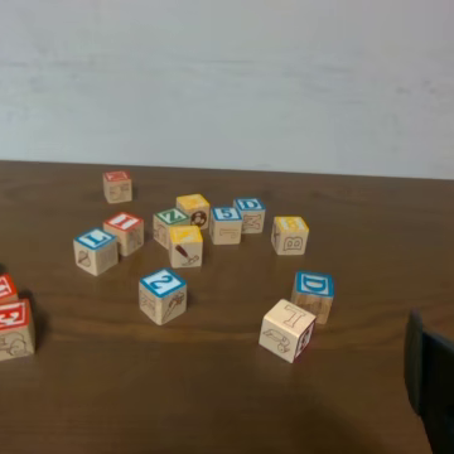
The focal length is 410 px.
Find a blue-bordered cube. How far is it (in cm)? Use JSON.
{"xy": [314, 285], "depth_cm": 34.3}
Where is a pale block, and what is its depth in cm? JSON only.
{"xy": [291, 231], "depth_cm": 42.2}
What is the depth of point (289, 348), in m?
0.307
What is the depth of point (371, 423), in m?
0.272
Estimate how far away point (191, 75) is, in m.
0.556
